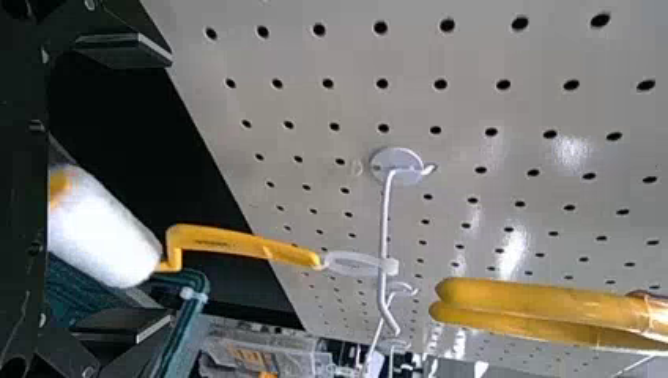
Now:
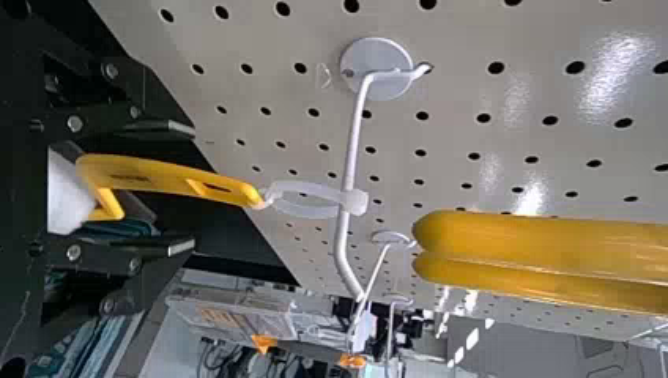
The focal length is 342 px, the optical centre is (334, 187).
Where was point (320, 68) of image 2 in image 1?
[356, 163]
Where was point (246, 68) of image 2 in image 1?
[297, 159]
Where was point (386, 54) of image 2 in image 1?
[405, 157]
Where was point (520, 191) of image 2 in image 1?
[501, 251]
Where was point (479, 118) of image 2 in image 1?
[469, 201]
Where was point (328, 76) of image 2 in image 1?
[360, 168]
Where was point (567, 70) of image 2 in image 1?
[529, 173]
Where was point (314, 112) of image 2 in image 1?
[345, 190]
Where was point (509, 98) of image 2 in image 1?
[490, 189]
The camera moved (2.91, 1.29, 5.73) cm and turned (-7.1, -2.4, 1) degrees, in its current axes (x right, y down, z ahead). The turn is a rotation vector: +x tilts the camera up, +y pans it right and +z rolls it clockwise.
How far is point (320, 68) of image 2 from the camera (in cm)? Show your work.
Match in image 1: (356, 163)
Lens distortion: small
Without the rotation = (356, 163) rotated by (7.1, 2.4, -1) degrees = (370, 119)
Parallax in y = 119 - 68 = 51 px
Pixels from centre = 119 - 187 = -68 px
Depth = (focal length * move down - pixels from centre * move ahead) / parallax = (342 * 1.29 - (-68) * 5.73) / 51 = (441.18 - (-389.64)) / 51 = 830.82 / 51 = 16.3 cm
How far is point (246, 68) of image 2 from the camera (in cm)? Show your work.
Match in image 1: (297, 159)
Lens distortion: small
Without the rotation = (297, 159) rotated by (7.1, 2.4, -1) degrees = (310, 116)
Parallax in x = 310 - 246 = 64 px
Pixels from centre = 310 - 334 = -24 px
Depth = (focal length * move right - pixels from centre * move ahead) / parallax = (342 * 2.91 - (-24) * 5.73) / 64 = (995.22 - (-137.52)) / 64 = 1132.74 / 64 = 17.7 cm
